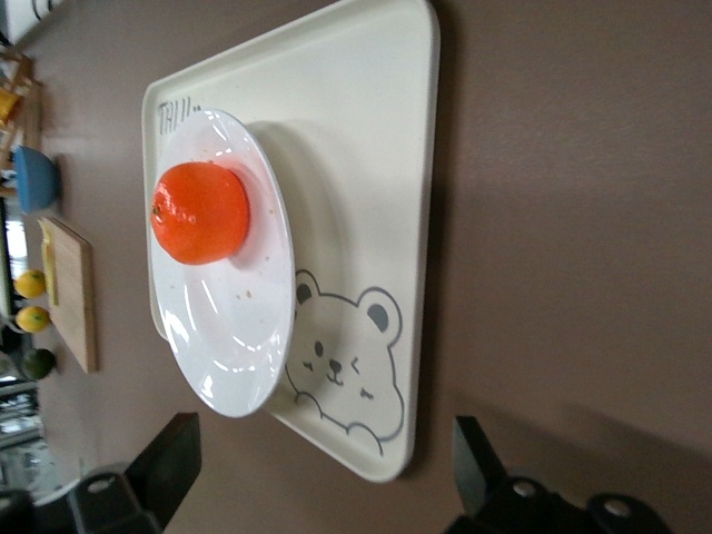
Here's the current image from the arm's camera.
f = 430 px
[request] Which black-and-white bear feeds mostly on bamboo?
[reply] The giant panda
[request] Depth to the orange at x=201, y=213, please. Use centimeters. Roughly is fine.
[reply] 29cm
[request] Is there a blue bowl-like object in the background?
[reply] Yes, a blue bowl-like object can be seen in the background.
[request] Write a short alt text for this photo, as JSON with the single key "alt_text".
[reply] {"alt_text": "A round orange fruit on a white plate, resting on a cream tray with a cartoon bear on a brown surface"}
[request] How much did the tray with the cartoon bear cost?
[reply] The photo can't tell us what the tray cost.
